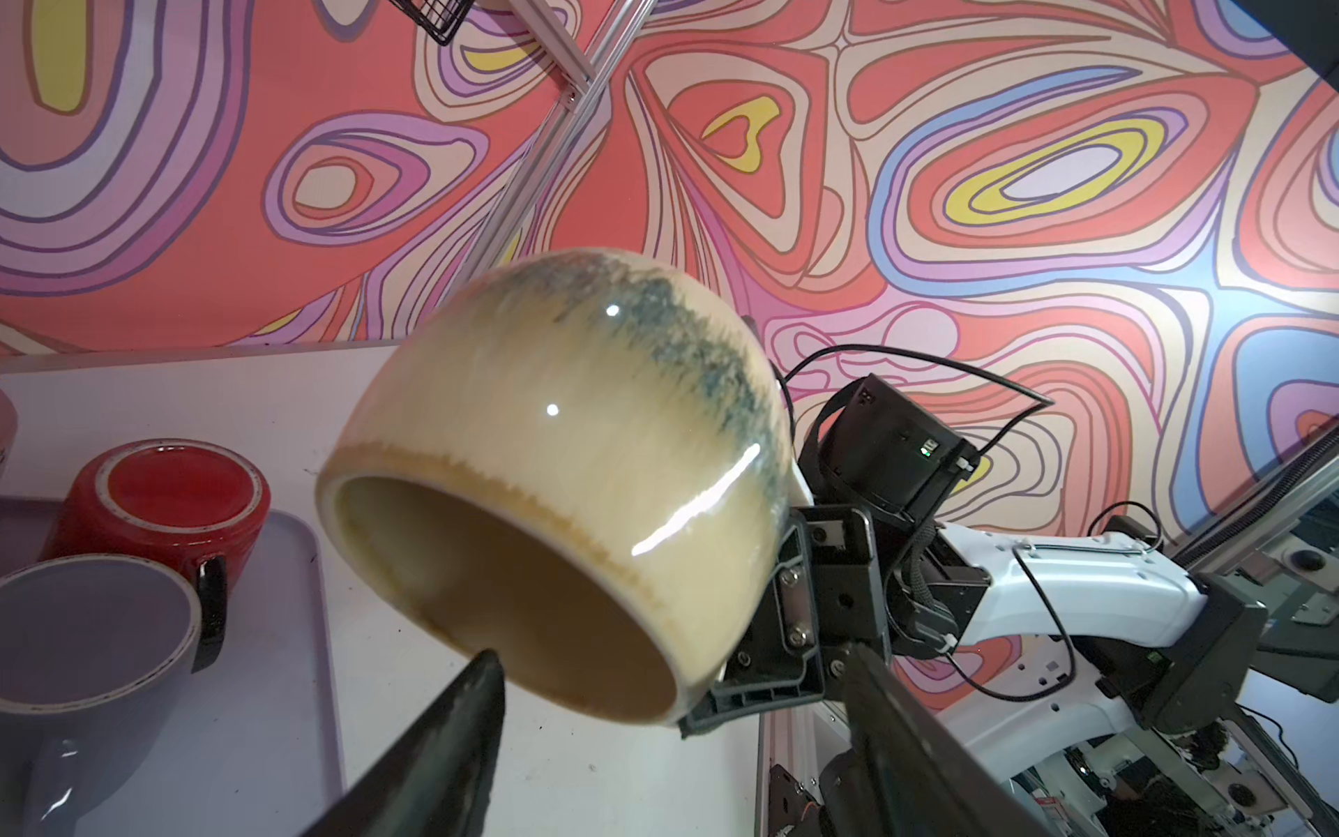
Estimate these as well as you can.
Question: Estimate the cream mug's real width, not how big it looks in the image. (Unit: metres) Format: JSON
Answer: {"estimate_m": 0.09}

Question: Let me know the depth of the lilac tray. (Unit: metres) Format: JSON
Answer: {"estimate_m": 0.27}

